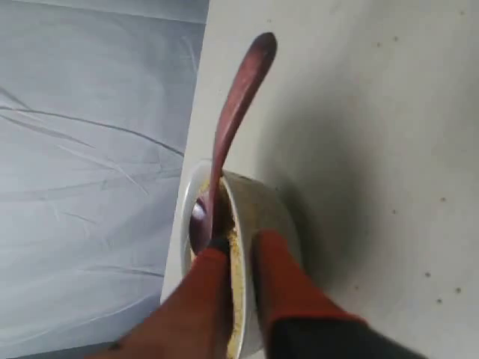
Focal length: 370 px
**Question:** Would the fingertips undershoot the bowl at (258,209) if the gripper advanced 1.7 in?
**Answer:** Yes.

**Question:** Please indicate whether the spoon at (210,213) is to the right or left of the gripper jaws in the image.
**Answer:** Left.

